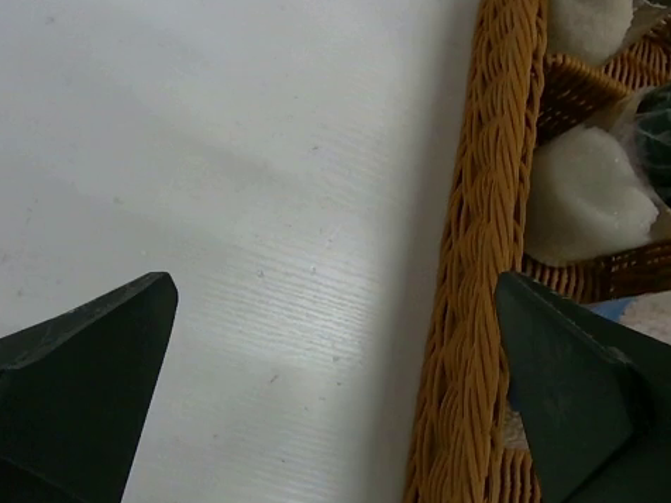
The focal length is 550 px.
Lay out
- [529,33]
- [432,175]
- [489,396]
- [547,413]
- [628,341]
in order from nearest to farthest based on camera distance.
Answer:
1. [628,341]
2. [547,413]
3. [489,396]
4. [529,33]
5. [432,175]

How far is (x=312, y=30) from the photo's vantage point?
0.283m

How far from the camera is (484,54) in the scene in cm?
29.7

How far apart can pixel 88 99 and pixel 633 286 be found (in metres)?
0.278

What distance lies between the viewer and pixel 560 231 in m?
0.256

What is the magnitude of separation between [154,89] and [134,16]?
3.8cm

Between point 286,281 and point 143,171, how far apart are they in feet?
0.257

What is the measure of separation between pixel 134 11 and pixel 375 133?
0.129 m

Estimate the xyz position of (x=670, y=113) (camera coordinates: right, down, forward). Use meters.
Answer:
(0.124, -0.051, 0.196)

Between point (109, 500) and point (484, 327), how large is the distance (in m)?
0.140

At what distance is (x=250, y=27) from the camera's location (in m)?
0.271

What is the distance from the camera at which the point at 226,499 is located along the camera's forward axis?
8.62 inches

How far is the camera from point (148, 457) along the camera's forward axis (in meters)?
0.213

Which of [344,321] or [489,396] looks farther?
[344,321]

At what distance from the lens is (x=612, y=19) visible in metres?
0.272

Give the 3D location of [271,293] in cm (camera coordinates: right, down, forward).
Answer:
(-2.8, 1.8, 24.4)

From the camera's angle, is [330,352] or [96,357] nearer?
[96,357]

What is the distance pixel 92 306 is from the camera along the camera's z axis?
11.7 cm

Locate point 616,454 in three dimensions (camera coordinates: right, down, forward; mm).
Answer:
(43, 31, 83)

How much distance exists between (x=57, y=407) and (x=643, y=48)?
16.03 inches

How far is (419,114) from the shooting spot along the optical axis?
0.294 metres

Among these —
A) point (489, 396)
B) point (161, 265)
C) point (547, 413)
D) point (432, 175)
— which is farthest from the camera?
point (432, 175)
